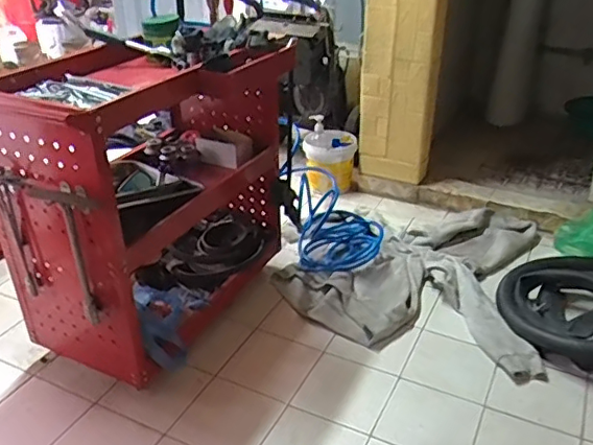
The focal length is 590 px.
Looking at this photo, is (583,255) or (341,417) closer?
(341,417)

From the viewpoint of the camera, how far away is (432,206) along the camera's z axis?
242.7 centimetres

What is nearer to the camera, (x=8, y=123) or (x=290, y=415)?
(x=8, y=123)

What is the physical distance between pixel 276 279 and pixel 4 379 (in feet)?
2.624

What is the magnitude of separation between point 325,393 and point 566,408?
22.83 inches

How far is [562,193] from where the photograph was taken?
8.299 feet

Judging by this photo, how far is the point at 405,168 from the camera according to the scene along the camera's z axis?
8.152 ft

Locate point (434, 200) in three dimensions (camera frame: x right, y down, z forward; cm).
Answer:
(56.5, -9.2, 243.2)

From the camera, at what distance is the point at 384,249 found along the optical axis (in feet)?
6.516

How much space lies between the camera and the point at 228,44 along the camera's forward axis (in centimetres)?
148.9

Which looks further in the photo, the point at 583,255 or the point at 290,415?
the point at 583,255

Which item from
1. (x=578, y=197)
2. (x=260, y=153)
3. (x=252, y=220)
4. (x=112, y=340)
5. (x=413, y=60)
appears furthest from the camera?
(x=578, y=197)

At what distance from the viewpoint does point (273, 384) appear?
1.463 meters

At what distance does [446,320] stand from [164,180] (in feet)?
2.924

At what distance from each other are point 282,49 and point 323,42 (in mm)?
939

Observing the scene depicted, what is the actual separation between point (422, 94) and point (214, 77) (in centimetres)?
121.3

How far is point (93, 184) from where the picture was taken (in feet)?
3.600

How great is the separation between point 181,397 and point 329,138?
1415 mm

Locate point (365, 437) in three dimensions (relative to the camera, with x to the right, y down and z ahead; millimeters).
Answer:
(156, 483, 1331)

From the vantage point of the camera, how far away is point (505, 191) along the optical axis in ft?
8.070

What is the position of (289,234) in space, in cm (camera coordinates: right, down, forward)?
(-2.4, 4.2, 207.5)

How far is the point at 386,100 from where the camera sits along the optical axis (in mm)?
2298

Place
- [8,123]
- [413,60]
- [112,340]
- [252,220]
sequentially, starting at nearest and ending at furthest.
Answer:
[8,123]
[112,340]
[252,220]
[413,60]
